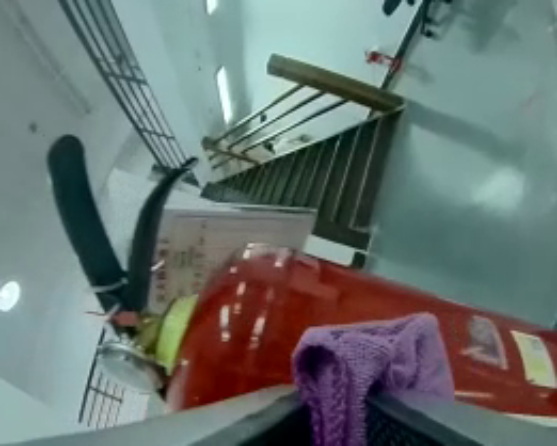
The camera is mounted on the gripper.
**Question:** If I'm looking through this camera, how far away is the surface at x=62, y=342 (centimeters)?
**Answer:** Approx. 525.1 cm

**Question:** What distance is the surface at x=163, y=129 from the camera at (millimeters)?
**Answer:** Approx. 4689 mm

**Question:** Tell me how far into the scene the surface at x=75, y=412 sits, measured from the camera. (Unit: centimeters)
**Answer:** Approx. 488.2 cm

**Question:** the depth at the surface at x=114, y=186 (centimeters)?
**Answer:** Approx. 249.2 cm

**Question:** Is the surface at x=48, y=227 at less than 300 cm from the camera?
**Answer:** No

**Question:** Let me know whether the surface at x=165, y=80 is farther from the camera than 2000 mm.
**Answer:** Yes

